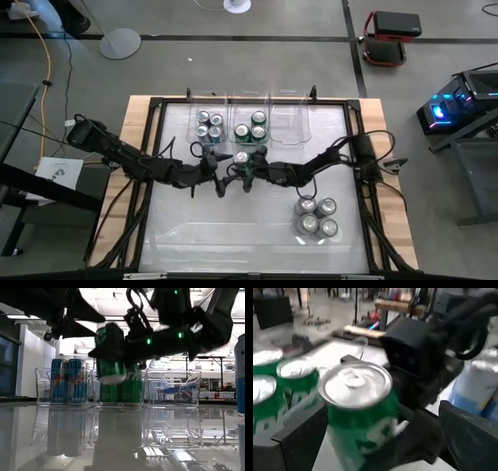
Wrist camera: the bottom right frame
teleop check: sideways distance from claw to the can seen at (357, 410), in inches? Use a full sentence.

I need to move sideways to line up with the can seen at (357, 410), and the move is 0.7 in left.

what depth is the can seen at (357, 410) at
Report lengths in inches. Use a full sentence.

The can seen at (357, 410) lies at roughly 4.6 in from the camera.

